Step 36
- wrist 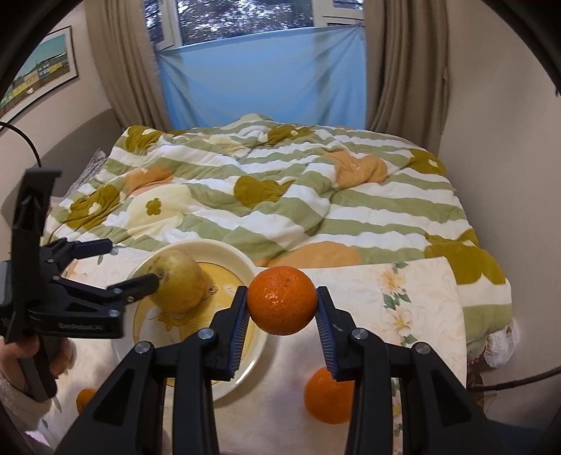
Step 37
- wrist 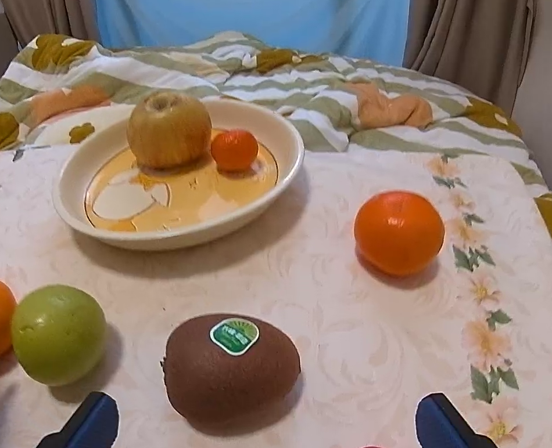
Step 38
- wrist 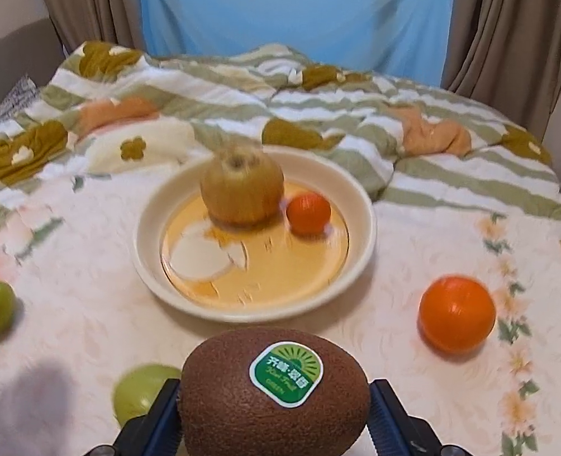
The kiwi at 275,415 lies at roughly 0.080 m from the camera.
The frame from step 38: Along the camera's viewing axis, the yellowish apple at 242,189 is 0.274 m out.
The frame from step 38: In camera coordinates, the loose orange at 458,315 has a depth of 0.205 m.
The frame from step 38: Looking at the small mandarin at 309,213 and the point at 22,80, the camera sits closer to the small mandarin at 309,213.
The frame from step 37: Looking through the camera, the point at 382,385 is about 0.169 m away.
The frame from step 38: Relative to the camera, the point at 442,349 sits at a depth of 0.216 m.
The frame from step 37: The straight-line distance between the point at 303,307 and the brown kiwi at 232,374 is 0.078 m.
